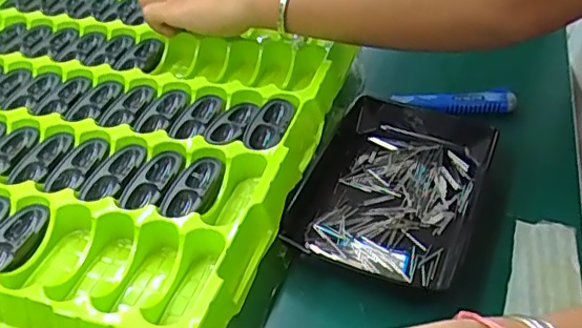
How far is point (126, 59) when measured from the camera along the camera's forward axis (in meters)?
0.557

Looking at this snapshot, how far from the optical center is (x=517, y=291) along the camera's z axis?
0.390 m

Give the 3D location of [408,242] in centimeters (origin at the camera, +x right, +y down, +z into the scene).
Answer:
(8.3, 5.5, 42.5)

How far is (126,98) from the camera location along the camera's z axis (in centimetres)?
49.7

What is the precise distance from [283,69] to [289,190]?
171mm

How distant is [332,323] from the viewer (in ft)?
1.300

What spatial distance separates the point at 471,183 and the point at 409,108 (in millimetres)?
87

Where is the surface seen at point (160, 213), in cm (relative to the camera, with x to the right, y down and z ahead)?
(-8.4, 3.2, 38.6)

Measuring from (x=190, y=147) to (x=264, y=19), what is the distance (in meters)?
0.135

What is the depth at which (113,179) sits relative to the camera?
42.7cm

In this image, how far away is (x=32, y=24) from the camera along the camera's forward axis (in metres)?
0.608

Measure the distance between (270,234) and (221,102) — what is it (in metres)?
0.151

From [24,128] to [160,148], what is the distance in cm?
11.9

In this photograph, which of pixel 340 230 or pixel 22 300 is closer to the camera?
pixel 22 300

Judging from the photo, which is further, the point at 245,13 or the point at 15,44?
the point at 15,44

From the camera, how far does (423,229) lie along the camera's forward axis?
1.427ft

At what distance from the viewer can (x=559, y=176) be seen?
20.31 inches

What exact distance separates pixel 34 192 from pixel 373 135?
27.2cm

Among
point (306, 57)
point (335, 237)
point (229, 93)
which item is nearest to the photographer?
point (335, 237)

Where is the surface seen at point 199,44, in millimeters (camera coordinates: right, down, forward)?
(-85, -111, 559)

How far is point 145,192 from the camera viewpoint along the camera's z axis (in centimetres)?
41.7

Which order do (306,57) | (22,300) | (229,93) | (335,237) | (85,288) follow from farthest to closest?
(306,57) → (229,93) → (335,237) → (85,288) → (22,300)
